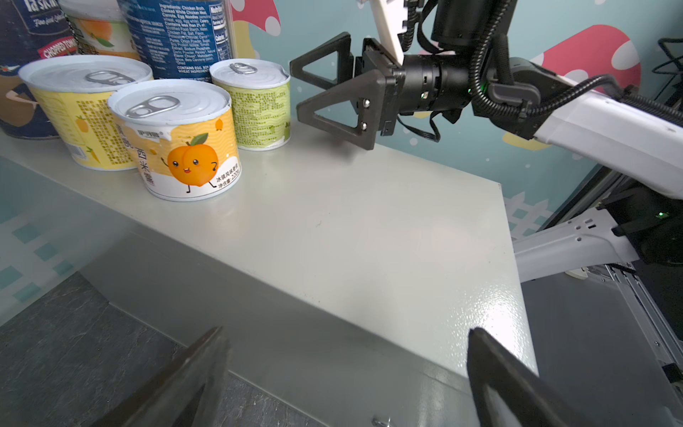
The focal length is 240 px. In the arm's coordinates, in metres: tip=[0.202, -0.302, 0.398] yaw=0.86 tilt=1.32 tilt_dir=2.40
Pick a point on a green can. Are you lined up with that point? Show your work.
Green can: at (254, 80)
Going straight down, the gripper lands at: (334, 378)
Offset right in the image ≈ -0.088 m
Offset up in the image ≈ 0.204 m
Image right, in the arm's axes = (cos(yaw), sin(yaw)) = (cos(0.86), sin(0.86)) = (0.652, 0.758)
Image up, in the arm's axes = (-sin(yaw), cos(yaw)) = (-0.758, 0.652)
Move = offset right × image right + offset up × image up = -0.088 × (0.652, 0.758) + 0.204 × (-0.758, 0.652) = (-0.212, 0.066) m
New position = tip + move = (0.202, -0.302) + (-0.212, 0.066) = (-0.010, -0.236) m
Length of the move = √((-0.212)² + 0.066²) = 0.222 m
Lined up (within 0.02 m)? 0.222 ≥ 0.02, so no
